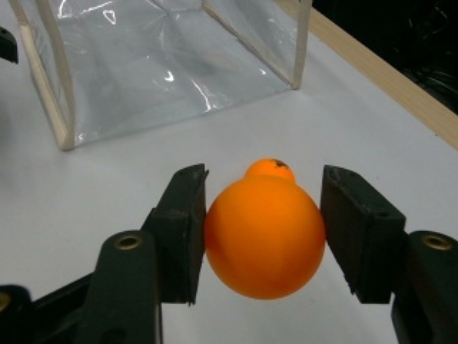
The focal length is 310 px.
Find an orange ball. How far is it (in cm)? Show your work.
Location: (265, 231)
Opposite edges: (221, 194), (307, 280)
Span in the image = √((307 − 221)² + (280 − 194)²) = 122 px
Physical span ≈ 3.4 cm
Depth = focal length × physical span / span in the image = 310 × 3.4 / 122 = 8.6 cm
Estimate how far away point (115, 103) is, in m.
0.295
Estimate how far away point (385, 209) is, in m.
0.073
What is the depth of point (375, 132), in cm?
32.3
